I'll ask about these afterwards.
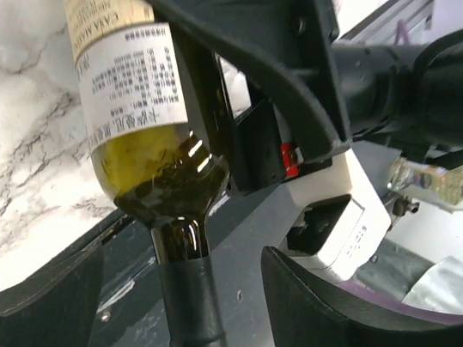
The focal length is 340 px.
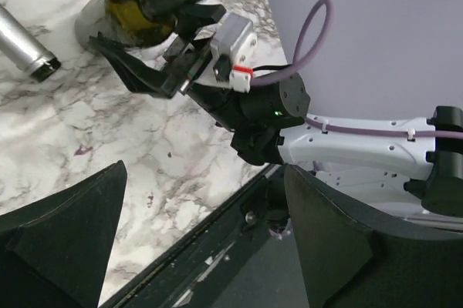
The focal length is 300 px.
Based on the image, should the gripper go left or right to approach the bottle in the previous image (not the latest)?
left
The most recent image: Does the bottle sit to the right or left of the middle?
left
